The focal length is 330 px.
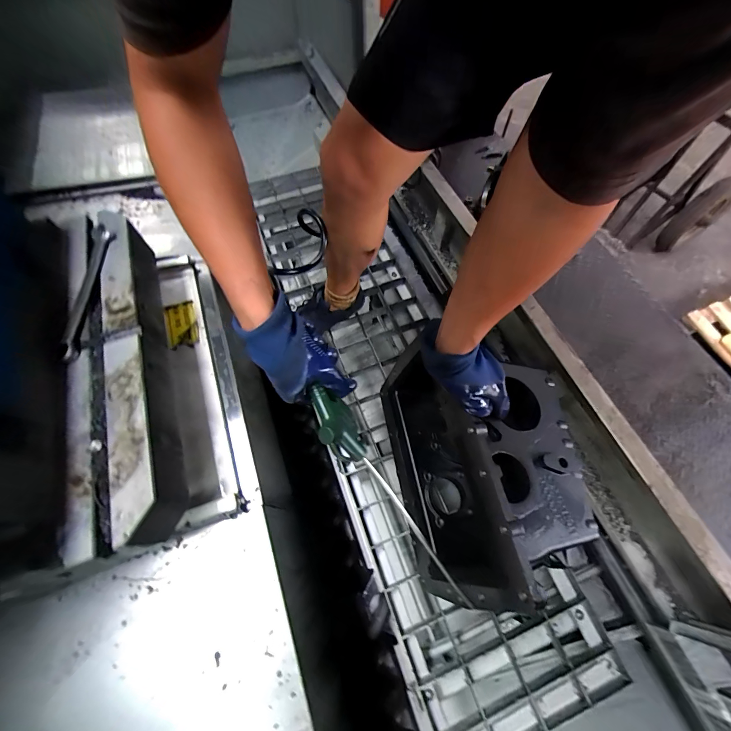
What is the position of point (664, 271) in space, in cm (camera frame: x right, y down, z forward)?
(166.2, -52.4, 184.2)

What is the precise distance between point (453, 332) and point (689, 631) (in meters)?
0.546

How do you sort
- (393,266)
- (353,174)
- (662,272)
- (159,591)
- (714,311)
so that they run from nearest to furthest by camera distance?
(353,174) < (159,591) < (393,266) < (714,311) < (662,272)

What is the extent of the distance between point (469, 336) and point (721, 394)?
102.5 centimetres

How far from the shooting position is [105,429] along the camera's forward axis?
0.457 metres

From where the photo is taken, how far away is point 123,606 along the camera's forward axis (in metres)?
0.486

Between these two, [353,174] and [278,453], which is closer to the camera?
[353,174]

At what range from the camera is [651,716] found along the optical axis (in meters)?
0.602

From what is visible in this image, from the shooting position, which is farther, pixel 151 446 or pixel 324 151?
pixel 151 446

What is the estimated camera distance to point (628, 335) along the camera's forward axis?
99.9 cm

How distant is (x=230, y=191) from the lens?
30.8 centimetres

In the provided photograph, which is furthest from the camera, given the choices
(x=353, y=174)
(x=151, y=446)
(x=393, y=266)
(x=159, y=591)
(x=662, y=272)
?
(x=662, y=272)

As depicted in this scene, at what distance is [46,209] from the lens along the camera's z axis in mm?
720

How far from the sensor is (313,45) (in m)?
1.083

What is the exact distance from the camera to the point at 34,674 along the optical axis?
44.6 centimetres

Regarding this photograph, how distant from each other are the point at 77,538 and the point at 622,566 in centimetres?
84.1

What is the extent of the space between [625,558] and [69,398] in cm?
93.9

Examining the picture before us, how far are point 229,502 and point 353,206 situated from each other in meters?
0.491

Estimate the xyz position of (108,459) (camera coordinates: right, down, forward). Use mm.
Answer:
(-340, 124, 438)

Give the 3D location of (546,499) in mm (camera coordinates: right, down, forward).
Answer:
(254, 189, 467)

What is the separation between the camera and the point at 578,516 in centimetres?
46.5

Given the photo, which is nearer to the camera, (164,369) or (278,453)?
(164,369)

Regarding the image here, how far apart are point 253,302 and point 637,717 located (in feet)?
3.195
